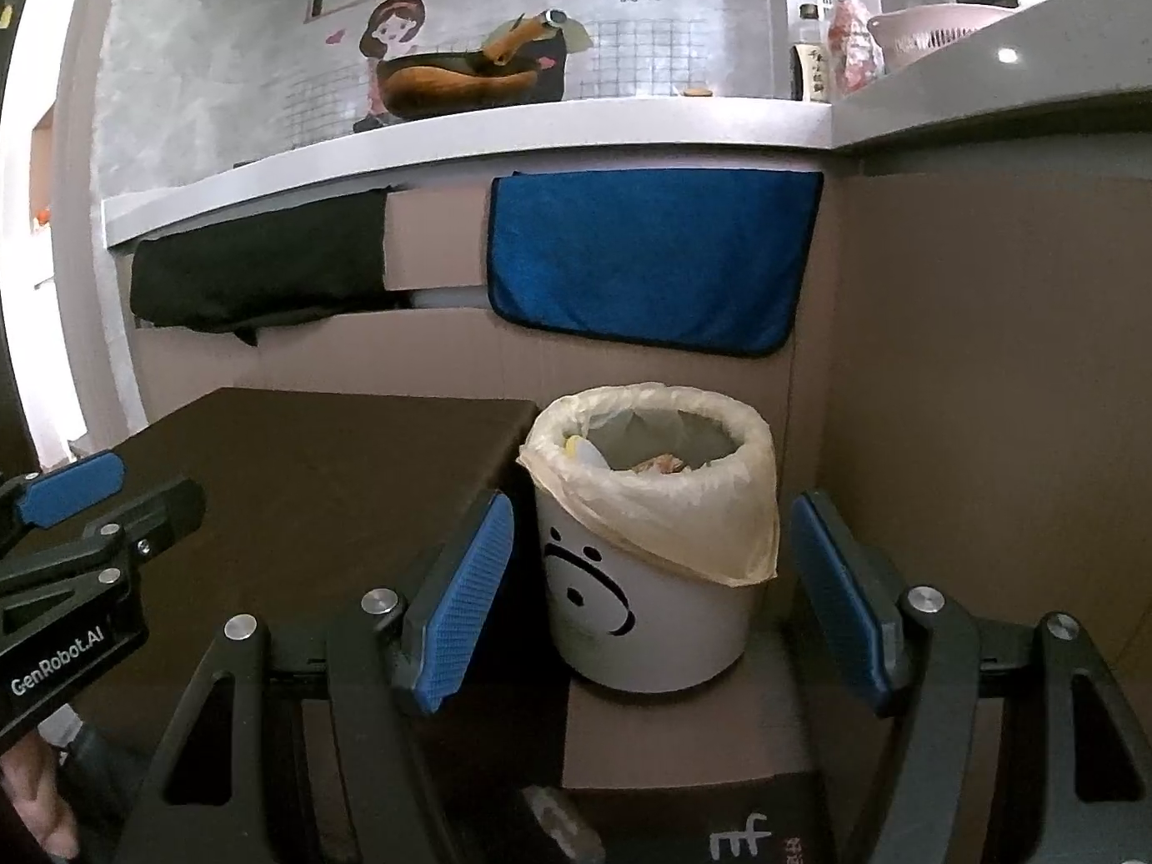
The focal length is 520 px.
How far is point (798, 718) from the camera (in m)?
0.436
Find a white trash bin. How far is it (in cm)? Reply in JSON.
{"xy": [655, 567], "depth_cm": 39.4}
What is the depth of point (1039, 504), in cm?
20.9
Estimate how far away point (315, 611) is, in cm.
25.2
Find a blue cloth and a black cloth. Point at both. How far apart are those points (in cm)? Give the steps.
Blue cloth: at (660, 258), depth ≈ 56.2 cm
Black cloth: at (308, 262), depth ≈ 56.8 cm
Difference across the image ≈ 46.9 cm
Depth difference = 56.8 − 56.2 = 0.6 cm
Distance = √(difference across the image² + depth difference²) = √(46.9² + 0.6²) = 46.9 cm
